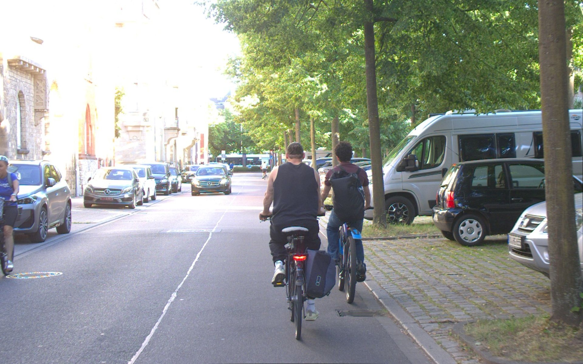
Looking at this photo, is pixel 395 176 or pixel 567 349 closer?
pixel 567 349

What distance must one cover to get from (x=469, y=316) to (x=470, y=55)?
10263 millimetres

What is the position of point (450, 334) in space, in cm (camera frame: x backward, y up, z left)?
(-937, -140, -145)

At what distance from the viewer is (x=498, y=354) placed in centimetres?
794

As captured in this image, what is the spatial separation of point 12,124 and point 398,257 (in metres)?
20.7

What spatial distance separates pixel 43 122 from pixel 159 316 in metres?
28.8

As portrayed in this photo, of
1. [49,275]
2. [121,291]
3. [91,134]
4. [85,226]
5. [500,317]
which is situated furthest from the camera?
[91,134]

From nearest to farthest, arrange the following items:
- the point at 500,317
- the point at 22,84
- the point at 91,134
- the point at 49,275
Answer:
the point at 500,317
the point at 49,275
the point at 22,84
the point at 91,134

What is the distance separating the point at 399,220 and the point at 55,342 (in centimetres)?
1386

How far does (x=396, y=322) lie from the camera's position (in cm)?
1032

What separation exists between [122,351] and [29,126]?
29182 mm

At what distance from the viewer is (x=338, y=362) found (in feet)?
26.9

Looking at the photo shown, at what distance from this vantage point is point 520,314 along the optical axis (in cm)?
1015

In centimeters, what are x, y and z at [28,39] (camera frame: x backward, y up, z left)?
(-3402, 451, 853)

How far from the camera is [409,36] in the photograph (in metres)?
20.3

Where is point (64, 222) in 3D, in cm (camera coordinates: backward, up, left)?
(-2185, -92, 472)

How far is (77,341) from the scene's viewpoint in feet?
29.6

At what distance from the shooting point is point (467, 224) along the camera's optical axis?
1738 cm

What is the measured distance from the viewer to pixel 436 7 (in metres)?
19.5

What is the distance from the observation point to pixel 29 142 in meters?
36.6

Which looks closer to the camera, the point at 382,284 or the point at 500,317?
the point at 500,317

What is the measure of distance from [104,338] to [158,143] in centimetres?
6930

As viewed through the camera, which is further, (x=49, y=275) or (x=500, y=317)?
(x=49, y=275)
